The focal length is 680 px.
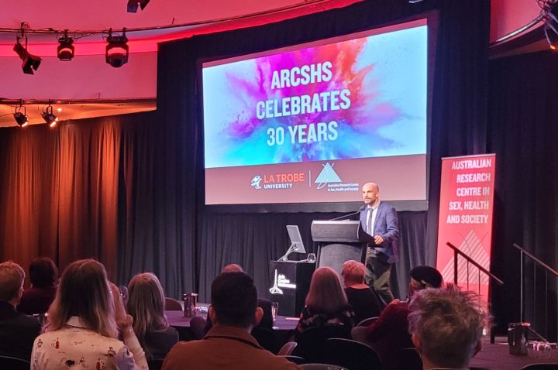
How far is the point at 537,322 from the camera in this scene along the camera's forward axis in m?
6.79

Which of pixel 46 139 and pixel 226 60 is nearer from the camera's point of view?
pixel 226 60

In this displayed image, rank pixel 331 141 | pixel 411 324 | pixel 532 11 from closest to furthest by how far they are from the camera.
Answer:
pixel 411 324, pixel 532 11, pixel 331 141

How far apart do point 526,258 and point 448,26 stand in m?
2.52

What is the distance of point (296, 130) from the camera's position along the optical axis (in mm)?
8109

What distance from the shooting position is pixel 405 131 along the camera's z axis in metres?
7.16

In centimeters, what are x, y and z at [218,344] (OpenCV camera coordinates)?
(-18, 48, 201)

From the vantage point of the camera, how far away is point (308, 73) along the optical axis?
318 inches

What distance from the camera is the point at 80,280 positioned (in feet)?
8.06

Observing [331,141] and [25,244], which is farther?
[25,244]

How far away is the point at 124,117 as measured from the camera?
1111 centimetres

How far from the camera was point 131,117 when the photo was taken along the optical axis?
1101cm

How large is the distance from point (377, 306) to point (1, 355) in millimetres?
2639

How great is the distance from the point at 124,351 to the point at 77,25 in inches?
328

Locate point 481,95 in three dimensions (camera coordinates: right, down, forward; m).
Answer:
(2.02, -0.89, 6.75)

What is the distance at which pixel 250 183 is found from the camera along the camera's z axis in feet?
28.4

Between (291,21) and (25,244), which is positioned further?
(25,244)

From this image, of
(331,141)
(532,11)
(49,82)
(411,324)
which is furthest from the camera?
(49,82)

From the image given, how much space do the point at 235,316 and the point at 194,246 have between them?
7863 mm

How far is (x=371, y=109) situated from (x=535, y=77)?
5.66ft

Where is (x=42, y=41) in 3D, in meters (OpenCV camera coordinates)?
(-3.66, -2.22, 10.44)

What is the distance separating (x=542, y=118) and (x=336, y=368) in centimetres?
532

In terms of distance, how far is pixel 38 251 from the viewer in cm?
1203
